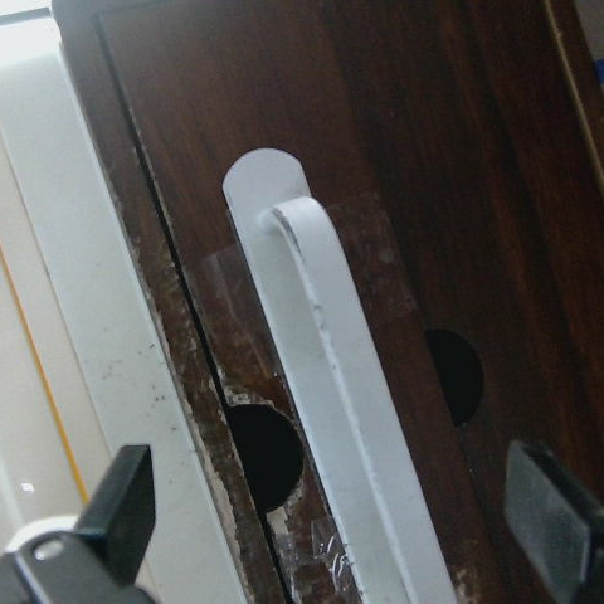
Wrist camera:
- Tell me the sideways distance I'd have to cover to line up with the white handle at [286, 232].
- Left 12 mm
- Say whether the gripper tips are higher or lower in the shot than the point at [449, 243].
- Lower
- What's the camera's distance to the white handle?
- 177 mm
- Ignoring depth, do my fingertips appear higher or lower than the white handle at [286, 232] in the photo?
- Lower
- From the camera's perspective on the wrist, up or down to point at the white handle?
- Up
